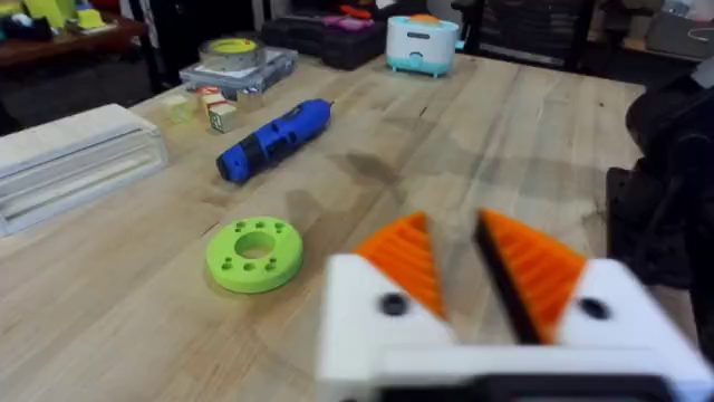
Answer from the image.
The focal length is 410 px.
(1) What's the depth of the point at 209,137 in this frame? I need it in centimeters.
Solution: 58.2
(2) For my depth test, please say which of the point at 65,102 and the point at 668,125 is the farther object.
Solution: point at 65,102
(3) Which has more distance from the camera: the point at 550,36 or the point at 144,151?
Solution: point at 550,36
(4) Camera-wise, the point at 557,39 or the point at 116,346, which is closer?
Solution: point at 116,346
